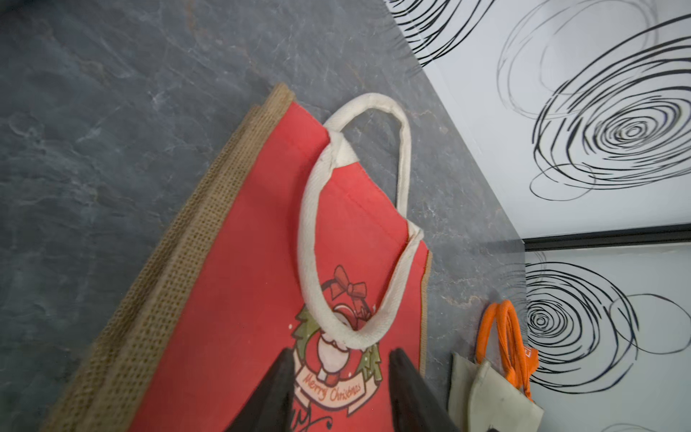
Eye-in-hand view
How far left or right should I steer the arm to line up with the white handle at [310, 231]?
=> Should be 0.9 inches to the left.
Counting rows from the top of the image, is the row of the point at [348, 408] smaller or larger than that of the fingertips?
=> The row number is larger for the point at [348, 408].
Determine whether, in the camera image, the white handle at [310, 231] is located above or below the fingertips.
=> The white handle at [310, 231] appears above the fingertips in the camera image.
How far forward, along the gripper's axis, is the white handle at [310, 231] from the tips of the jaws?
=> Approximately 3.6 inches.
